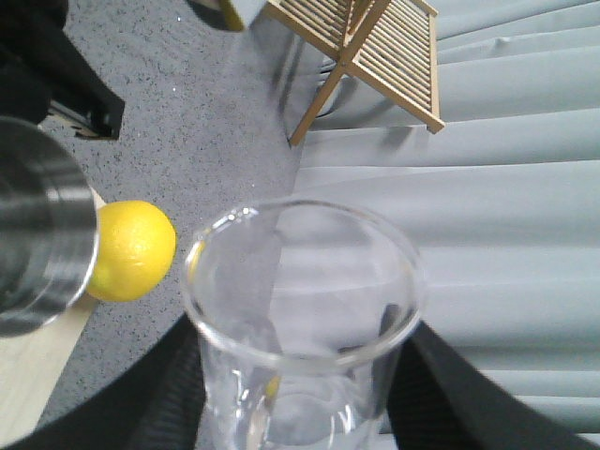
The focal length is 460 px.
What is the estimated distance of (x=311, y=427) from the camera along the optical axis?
0.364 ft

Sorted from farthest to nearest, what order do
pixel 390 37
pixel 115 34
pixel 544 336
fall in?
pixel 390 37 → pixel 544 336 → pixel 115 34

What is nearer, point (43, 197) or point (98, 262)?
point (43, 197)

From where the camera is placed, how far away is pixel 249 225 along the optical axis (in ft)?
0.388

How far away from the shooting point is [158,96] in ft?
1.523

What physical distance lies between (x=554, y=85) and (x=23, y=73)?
89.5 centimetres

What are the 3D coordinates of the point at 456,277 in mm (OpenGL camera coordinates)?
(219, -89, -661)

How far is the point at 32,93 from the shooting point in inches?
5.39

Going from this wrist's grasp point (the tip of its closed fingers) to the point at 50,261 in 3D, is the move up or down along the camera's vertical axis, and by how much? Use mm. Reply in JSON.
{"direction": "up", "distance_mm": 21}

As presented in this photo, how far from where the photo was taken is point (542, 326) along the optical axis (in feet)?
1.861

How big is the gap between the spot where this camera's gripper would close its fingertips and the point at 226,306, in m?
0.022

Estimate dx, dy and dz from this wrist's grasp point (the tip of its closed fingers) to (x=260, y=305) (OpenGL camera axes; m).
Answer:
(-0.014, 0.005, -0.021)

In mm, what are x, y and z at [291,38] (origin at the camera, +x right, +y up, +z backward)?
(-23, 336, -877)

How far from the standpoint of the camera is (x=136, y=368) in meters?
0.084

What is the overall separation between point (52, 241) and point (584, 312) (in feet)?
1.999

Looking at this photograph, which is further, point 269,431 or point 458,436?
point 269,431

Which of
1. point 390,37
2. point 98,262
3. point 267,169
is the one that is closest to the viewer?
point 98,262

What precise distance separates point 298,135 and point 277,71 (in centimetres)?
11.4

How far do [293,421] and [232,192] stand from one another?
0.509m

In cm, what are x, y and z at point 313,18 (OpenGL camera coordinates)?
(1.6, 30.6, -71.7)

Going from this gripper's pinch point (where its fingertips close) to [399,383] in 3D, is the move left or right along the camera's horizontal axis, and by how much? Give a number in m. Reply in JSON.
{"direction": "right", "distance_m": 0.020}

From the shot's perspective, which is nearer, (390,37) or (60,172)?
(60,172)

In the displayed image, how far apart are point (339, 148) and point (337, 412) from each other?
78.9 cm

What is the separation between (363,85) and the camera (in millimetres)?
961

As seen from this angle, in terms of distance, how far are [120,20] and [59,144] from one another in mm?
361

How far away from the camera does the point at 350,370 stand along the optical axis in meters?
0.094

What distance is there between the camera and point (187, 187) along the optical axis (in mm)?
501
